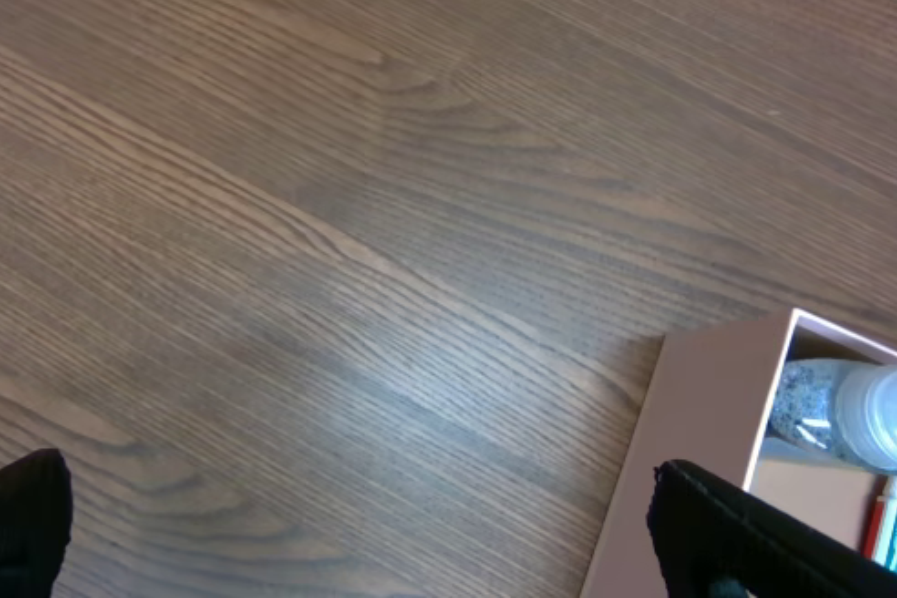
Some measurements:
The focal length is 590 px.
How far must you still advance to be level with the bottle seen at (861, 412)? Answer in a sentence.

The bottle seen at (861, 412) lies ahead of the gripper tips, along the gripper axis, by 0.120 metres.

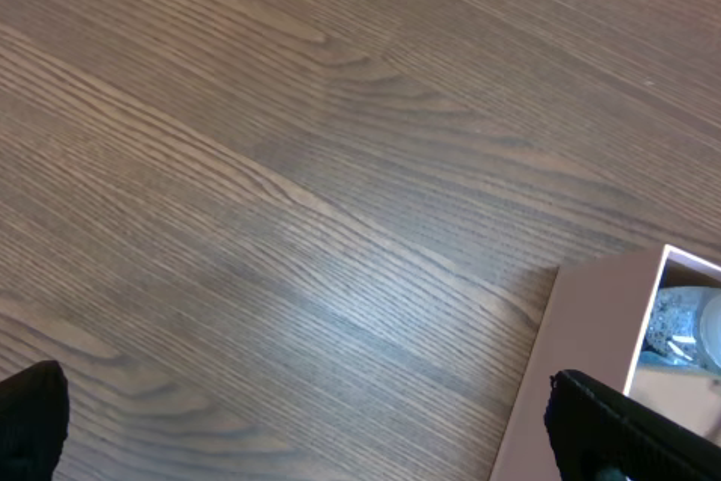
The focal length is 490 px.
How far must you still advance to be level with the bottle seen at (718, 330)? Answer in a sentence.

The bottle seen at (718, 330) lies ahead of the gripper tips, along the gripper axis, by 0.121 metres.

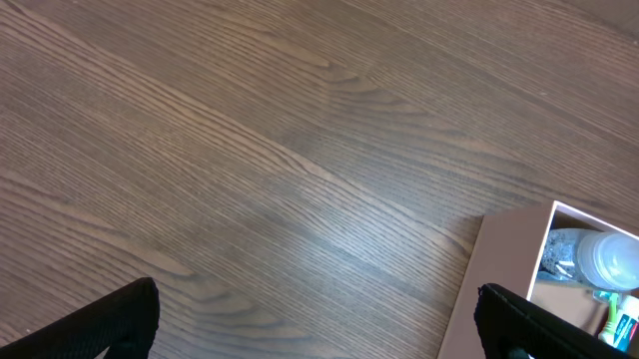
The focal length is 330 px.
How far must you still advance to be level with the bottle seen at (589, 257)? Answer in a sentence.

The bottle seen at (589, 257) lies ahead of the gripper tips, along the gripper axis, by 0.121 metres.

